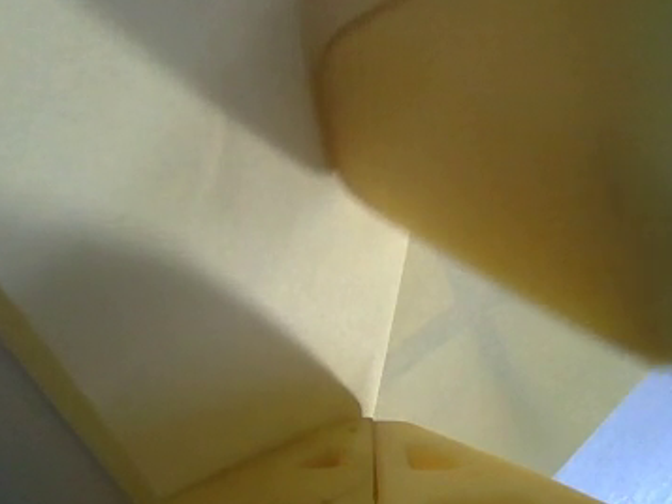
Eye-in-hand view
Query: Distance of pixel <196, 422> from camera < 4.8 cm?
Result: no
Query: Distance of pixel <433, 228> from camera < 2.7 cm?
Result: no
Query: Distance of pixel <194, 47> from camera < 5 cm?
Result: no
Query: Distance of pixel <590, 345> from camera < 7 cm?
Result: no
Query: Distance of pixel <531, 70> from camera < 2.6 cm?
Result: no
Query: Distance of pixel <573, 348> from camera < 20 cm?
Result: yes
